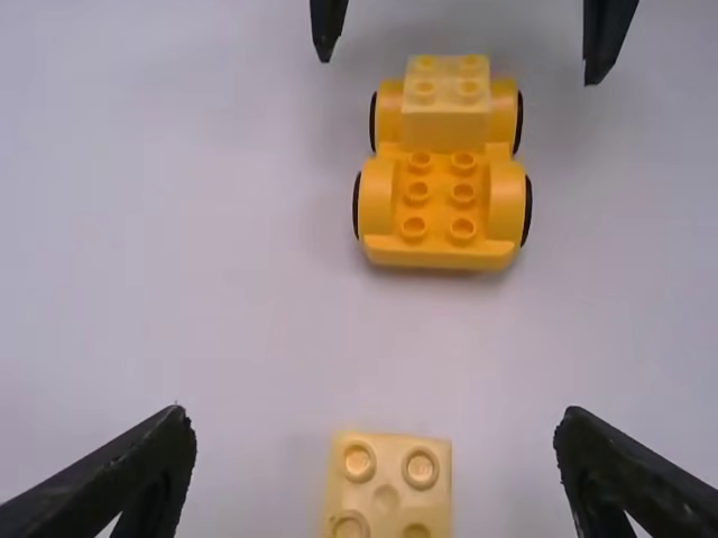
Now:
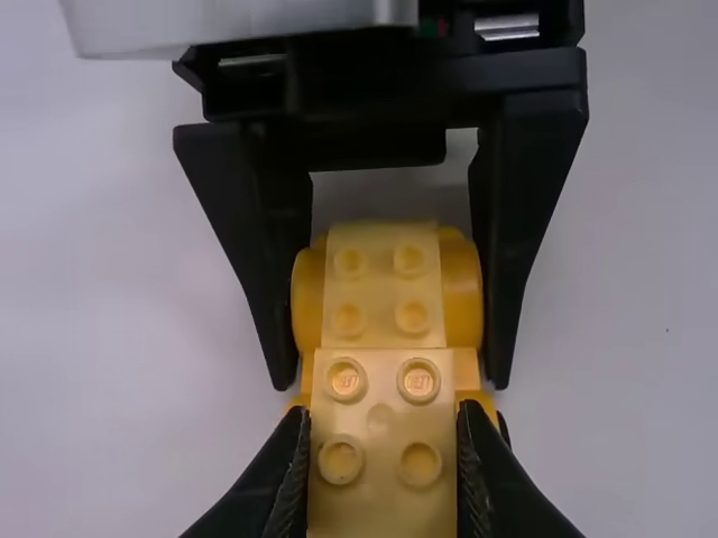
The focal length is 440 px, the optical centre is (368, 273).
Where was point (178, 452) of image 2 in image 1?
[287, 216]
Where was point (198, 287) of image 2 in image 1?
[303, 123]
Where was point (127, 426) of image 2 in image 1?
[247, 201]
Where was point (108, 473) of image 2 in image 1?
[232, 227]
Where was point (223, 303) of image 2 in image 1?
[323, 133]
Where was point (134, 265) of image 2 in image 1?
[252, 109]
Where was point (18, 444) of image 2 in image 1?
[164, 209]
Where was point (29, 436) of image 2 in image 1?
[172, 205]
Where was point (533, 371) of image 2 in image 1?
[563, 179]
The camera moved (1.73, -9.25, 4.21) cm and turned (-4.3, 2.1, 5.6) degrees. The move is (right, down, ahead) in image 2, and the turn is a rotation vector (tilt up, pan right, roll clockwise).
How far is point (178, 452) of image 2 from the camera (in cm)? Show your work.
Match in image 1: (287, 216)
Lens distortion: small
Without the rotation = (287, 216) rotated by (4.3, -2.1, -5.6) degrees = (262, 191)
Parallax in y = 191 − 452 = -261 px
Pixels from centre = 191 − 273 = -82 px
Depth = (focal length × move down − pixels from centre × move ahead) ÷ parallax = (440 × (-9.25) − (-82) × 4.21) ÷ (-261) = (-4070 − (-345.22)) ÷ (-261) = -3724.78 ÷ (-261) = 14.3 cm
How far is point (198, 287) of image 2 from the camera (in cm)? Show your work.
Match in image 1: (303, 123)
Lens distortion: small
Without the rotation = (303, 123) rotated by (4.3, -2.1, -5.6) degrees = (268, 92)
Parallax in y = 92 − 287 = -195 px
Pixels from centre = 92 − 273 = -181 px
Depth = (focal length × move down − pixels from centre × move ahead) ÷ parallax = (440 × (-9.25) − (-181) × 4.21) ÷ (-195) = (-4070 − (-762.01)) ÷ (-195) = -3307.99 ÷ (-195) = 17.0 cm
